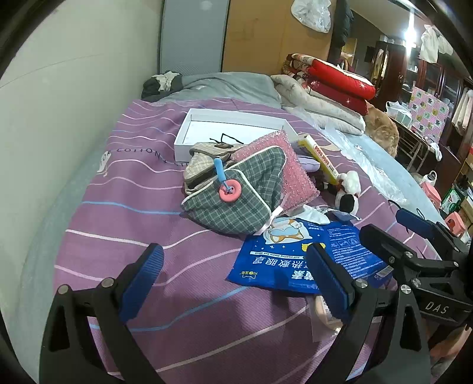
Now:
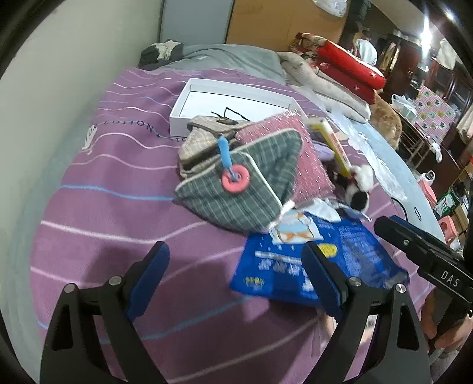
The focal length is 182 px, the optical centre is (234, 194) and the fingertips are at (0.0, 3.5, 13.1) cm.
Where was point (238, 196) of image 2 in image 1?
[233, 205]
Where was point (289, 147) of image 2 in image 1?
[273, 161]
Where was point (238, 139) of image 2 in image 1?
[233, 160]
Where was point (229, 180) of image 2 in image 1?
[224, 192]
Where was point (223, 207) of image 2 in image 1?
[221, 215]
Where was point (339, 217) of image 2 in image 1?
[328, 220]
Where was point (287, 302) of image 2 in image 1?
[279, 289]
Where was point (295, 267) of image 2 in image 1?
[285, 261]
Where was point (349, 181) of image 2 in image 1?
[338, 188]
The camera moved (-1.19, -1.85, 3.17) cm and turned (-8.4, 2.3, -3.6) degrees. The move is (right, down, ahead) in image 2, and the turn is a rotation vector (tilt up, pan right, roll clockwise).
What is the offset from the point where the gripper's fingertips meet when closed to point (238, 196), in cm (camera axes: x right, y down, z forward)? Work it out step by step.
In image 1: (233, 205)
Lens distortion: small
With the camera's turn undone = (233, 205) rotated by (8.4, -2.3, 3.6) degrees = (226, 178)
Parallax in y = 178 − 196 = -18 px
Pixels from centre = 178 − 194 = -16 px
Depth = (focal length × move down − pixels from centre × move ahead) ÷ parallax = (182 × (-1.85) − (-16) × 3.17) ÷ (-18) = (-336.7 − (-50.72)) ÷ (-18) = -285.98 ÷ (-18) = 15.9 cm
Right of the camera = (x − centre x) × depth ÷ focal length = (238 − 234) × 15.9 ÷ 182 = 0.3 cm
Down from the camera = (y − centre y) × depth ÷ focal length = (196 − 194) × 15.9 ÷ 182 = 0.2 cm
Offset = (right, down, depth) − fingertips = (0.3, 0.2, 15.9) − (0.0, 3.5, 13.1) = (0.3, -3.3, 2.8) cm
Would the fingertips close on that exact spot? no
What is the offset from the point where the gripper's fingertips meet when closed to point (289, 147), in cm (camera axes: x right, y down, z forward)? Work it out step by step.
In image 1: (273, 161)
Lens distortion: too large to triangulate
Depth ≈ 15.5 cm
Right of the camera ≈ 5.0 cm
Down from the camera ≈ -4.3 cm
Offset = (right, down, depth) − fingertips = (5.0, -4.3, 15.5) − (0.0, 3.5, 13.1) = (5.0, -7.8, 2.4) cm
Would the fingertips close on that exact spot? no
